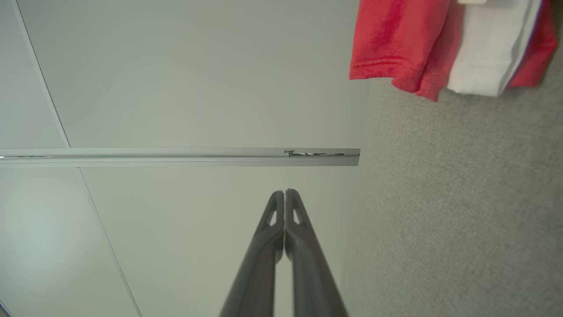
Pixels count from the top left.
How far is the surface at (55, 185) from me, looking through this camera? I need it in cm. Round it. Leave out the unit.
81
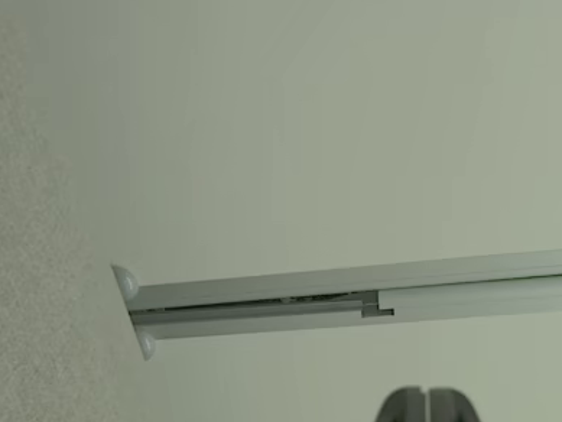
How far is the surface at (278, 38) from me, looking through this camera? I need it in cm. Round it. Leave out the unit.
67
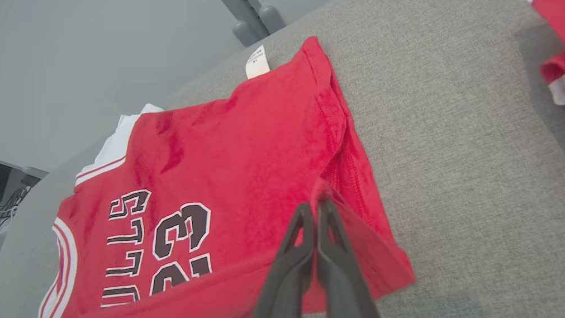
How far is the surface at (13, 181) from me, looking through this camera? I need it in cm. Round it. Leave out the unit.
177
